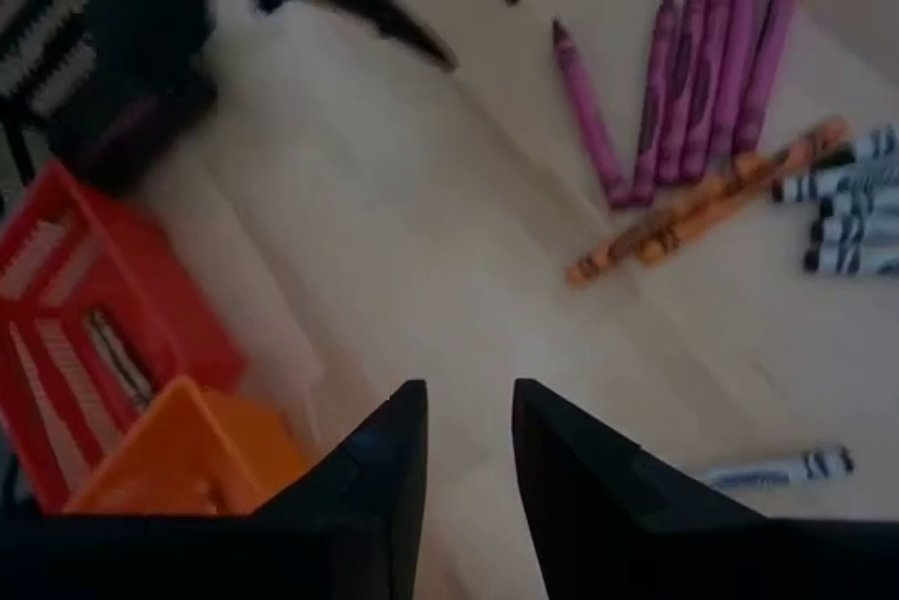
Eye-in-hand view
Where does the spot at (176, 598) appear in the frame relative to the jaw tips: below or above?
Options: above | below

below

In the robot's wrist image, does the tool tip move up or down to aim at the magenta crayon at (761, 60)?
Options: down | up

up

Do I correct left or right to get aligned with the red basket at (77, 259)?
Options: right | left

left

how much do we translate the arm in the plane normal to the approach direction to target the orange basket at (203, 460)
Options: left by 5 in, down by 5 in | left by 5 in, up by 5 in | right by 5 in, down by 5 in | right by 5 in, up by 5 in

left by 5 in, down by 5 in

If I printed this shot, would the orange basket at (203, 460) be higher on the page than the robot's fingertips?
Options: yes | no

no

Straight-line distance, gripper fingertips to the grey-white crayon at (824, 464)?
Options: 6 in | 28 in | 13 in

6 in

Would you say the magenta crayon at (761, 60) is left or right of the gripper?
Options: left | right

right

